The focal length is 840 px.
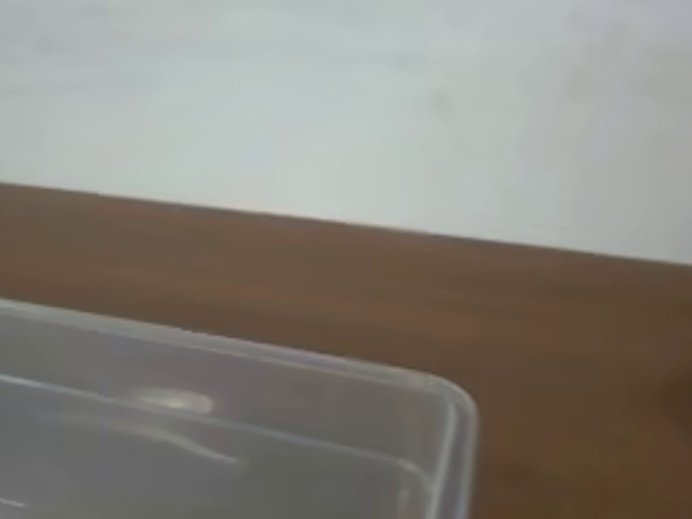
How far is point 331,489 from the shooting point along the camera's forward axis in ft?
0.984

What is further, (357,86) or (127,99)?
(127,99)

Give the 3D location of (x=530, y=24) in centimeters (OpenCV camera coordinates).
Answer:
(11.8, -15.2, 56.6)

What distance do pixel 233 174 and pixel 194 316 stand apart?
176 millimetres

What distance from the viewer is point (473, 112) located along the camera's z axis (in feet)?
1.954

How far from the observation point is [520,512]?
1.202 feet

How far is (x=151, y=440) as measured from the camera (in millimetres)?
312

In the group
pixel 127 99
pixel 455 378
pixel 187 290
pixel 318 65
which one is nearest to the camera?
pixel 455 378

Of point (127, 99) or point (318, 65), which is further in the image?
point (127, 99)

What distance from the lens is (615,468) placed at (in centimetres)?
39.8

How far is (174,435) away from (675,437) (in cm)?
25.1

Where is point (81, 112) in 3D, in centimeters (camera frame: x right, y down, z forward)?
(-21.2, -11.8, 65.5)

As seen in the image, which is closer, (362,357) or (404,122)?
(362,357)

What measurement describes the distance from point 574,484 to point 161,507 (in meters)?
0.186

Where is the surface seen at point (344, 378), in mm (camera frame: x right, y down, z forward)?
(-1, 40, 281)

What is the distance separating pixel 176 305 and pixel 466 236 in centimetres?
22.9

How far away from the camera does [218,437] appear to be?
304 millimetres

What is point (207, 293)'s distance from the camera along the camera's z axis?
535 millimetres

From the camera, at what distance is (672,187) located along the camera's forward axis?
23.16 inches

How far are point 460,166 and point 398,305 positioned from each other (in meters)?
0.134

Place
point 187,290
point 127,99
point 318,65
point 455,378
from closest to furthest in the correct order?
1. point 455,378
2. point 187,290
3. point 318,65
4. point 127,99

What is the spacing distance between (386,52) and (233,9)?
0.114 metres

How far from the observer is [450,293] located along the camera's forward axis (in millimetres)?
551
